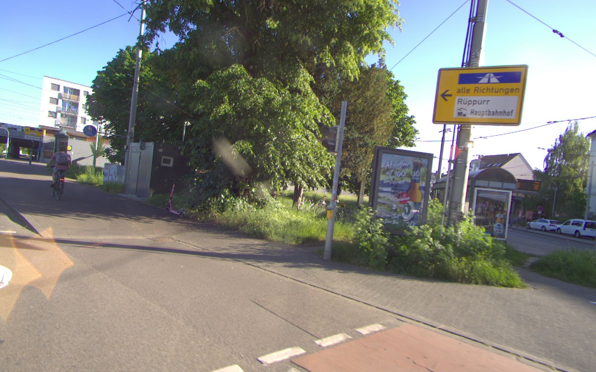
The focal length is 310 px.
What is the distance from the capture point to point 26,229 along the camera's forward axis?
6.73 m

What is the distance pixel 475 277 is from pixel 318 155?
650 cm

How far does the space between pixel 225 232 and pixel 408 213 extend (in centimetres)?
491

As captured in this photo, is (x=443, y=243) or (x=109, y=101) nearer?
(x=443, y=243)

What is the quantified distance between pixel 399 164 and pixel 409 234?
1.57m

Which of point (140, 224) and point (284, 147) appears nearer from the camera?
point (140, 224)

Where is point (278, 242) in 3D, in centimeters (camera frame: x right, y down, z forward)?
(-54, 121, 806)

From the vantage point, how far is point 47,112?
64214mm

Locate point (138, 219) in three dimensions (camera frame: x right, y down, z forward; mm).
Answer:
(-4838, 722, 9224)

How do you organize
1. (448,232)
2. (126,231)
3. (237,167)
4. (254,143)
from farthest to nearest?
(237,167) > (254,143) > (126,231) > (448,232)

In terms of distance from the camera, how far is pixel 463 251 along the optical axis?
22.4ft

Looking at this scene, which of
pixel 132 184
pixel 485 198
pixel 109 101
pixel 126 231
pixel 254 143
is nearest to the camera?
pixel 126 231

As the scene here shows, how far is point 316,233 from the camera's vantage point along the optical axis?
9.22m

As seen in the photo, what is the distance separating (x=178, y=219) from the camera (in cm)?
980

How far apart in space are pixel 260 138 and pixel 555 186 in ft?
172

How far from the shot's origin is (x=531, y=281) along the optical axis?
662cm

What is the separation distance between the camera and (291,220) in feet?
30.8

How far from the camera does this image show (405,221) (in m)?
7.17

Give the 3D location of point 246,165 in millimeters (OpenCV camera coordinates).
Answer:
(-1744, -904, 10017)

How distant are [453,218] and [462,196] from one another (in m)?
0.55

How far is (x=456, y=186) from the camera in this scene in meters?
7.26

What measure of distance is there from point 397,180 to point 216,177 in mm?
6262

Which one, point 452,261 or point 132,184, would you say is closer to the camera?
point 452,261
